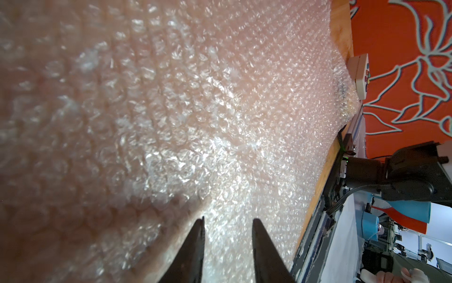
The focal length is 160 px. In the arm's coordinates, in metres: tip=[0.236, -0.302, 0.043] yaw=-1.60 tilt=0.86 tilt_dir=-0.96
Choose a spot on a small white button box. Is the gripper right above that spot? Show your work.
Small white button box: pixel (359, 73)
Where the gripper would land: (204, 212)
Gap right in the image ~ 0.375 m
Gap up in the image ~ 0.176 m
Image right, in the arm's axes = (cos(yaw), sin(yaw)) = (cos(-1.60), sin(-1.60)) = (-0.029, -1.000)
Image up, in the arm's axes = (-sin(yaw), cos(yaw)) = (1.000, -0.029)
Move = gap right * image right + gap up * image up = 0.375 * (-0.029, -1.000) + 0.176 * (1.000, -0.029) = (0.165, -0.380) m
Target = tip + move = (0.236, -0.302) + (0.165, -0.380) = (0.401, -0.682) m
Length of the move = sqrt(0.165**2 + (-0.380)**2) = 0.414 m
Lined up (within 0.02 m)? 0.414 >= 0.02, so no
